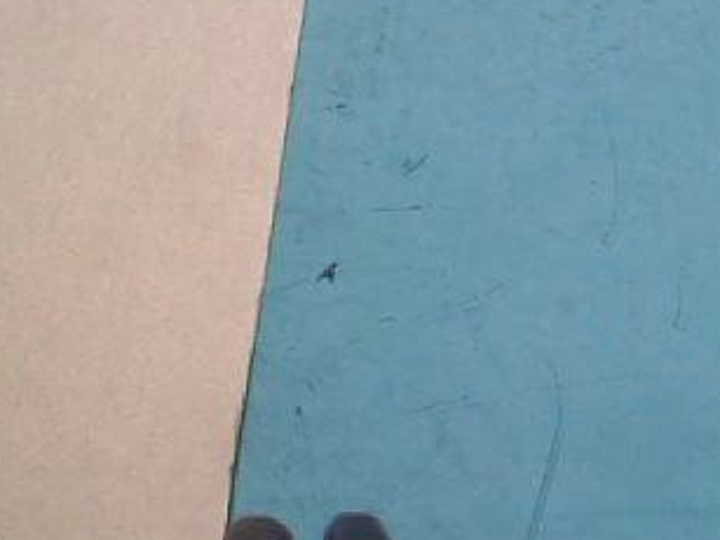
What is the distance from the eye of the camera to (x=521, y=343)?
0.249m

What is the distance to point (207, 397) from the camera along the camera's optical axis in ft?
0.790

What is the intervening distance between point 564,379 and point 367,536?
140mm

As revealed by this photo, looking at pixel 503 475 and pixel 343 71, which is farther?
pixel 343 71

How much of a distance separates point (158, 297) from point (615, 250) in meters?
0.100

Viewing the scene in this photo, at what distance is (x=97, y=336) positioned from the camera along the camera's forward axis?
0.244 meters

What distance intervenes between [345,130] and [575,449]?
3.47 inches

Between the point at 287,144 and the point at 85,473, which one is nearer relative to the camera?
the point at 85,473

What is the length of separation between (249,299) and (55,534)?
0.208 ft

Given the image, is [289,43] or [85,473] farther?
[289,43]

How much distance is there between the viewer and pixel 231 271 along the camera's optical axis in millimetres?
252

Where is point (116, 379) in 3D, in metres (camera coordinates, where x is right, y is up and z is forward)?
(-0.051, -0.023, 0.241)

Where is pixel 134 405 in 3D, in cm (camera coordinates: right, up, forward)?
(-4.7, -2.8, 23.9)

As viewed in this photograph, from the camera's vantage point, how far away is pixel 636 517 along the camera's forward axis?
236 mm

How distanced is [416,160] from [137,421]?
3.39 inches

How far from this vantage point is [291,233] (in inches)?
10.13

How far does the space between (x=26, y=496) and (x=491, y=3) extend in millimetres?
156

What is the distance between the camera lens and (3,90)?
266 millimetres

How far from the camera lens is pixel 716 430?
244 mm

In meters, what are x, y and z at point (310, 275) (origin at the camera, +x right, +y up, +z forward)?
(-0.011, -0.001, 0.254)

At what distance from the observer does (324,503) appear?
234mm
